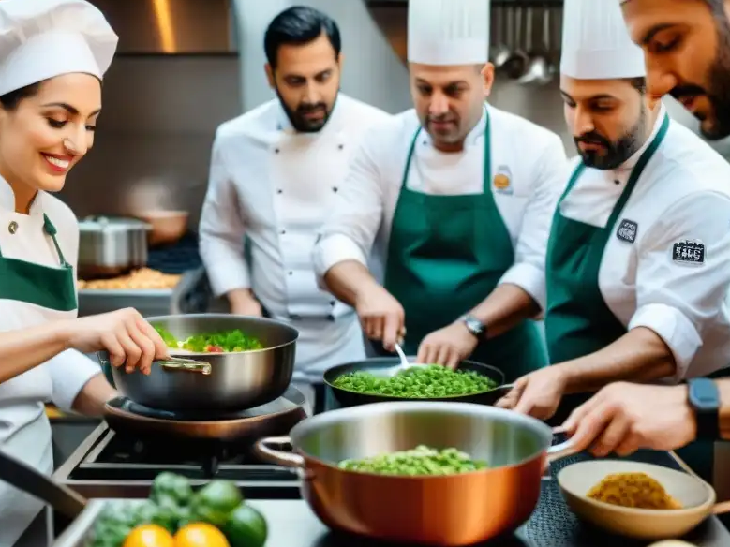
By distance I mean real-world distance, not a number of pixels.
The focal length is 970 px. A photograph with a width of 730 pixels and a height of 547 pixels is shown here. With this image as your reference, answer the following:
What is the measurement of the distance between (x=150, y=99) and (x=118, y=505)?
3.10 meters

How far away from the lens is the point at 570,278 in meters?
2.15

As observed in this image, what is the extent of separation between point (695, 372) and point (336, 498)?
1151 millimetres

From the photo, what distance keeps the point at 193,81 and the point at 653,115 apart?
252 centimetres

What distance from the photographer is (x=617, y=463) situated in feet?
4.69

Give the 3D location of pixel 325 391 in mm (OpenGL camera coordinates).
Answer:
(-86, -256, -2114)

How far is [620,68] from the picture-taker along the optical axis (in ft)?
6.63

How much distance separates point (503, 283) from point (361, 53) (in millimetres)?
1938

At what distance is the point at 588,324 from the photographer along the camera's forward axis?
7.02 ft

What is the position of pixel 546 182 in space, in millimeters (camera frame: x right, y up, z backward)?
(509, 256, -2689)

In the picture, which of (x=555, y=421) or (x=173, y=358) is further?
(x=555, y=421)

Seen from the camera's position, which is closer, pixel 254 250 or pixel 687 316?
pixel 687 316

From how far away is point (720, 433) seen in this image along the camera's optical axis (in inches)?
46.9

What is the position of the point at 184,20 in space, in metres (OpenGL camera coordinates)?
(-0.74, 1.04, -3.98)

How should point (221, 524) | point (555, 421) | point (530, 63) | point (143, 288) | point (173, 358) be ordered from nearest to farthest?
point (221, 524)
point (173, 358)
point (555, 421)
point (143, 288)
point (530, 63)

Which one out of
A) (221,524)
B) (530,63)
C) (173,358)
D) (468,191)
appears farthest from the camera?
(530,63)

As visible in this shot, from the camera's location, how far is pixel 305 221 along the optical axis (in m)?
3.42

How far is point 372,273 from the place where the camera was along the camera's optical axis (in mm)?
2846

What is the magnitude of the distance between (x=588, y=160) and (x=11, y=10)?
1185 millimetres

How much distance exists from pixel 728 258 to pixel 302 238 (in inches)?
68.7

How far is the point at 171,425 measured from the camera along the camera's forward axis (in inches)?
61.8

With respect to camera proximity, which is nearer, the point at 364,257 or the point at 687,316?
the point at 687,316

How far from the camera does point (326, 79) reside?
318 centimetres
